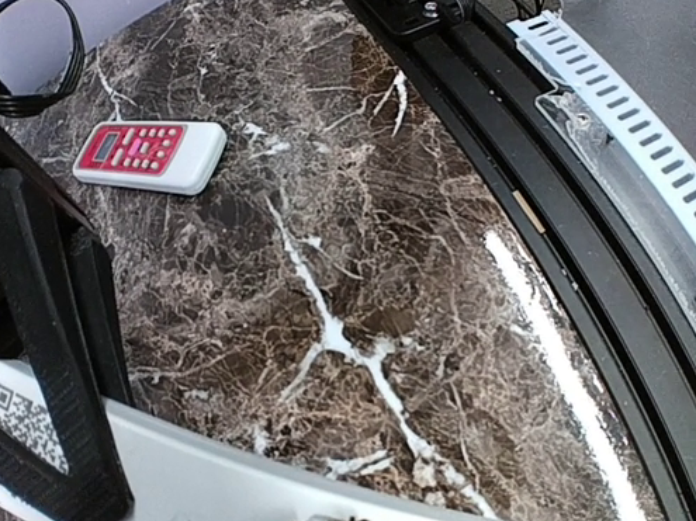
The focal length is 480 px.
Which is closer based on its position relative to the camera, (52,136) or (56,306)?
(56,306)

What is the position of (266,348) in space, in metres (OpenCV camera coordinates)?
(-0.044, 0.048, 0.254)

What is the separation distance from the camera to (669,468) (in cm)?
18.6

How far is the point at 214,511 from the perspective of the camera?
91 millimetres

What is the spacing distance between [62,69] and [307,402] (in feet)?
1.737

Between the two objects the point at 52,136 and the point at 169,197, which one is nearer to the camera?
the point at 169,197

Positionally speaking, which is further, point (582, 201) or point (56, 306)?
point (582, 201)

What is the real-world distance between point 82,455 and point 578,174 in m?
0.268

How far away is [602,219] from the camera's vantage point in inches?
9.45

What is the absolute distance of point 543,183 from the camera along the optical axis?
0.256 metres

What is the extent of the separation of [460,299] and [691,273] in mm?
129

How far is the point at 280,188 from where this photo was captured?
0.969ft

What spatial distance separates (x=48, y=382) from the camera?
85mm

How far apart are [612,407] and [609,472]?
3.1 centimetres

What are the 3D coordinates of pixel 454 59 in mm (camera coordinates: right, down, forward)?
(74, -138, 308)

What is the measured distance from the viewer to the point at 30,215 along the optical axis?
0.281 ft

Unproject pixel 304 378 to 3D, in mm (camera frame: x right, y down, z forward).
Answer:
(-22, 61, 243)

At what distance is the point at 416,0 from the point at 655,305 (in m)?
0.268

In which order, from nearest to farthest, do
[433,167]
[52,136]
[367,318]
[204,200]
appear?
[367,318] → [433,167] → [204,200] → [52,136]

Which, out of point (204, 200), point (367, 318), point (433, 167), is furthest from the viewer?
point (204, 200)

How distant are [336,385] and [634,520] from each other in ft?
0.540

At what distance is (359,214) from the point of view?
275 millimetres

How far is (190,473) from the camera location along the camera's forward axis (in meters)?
0.093
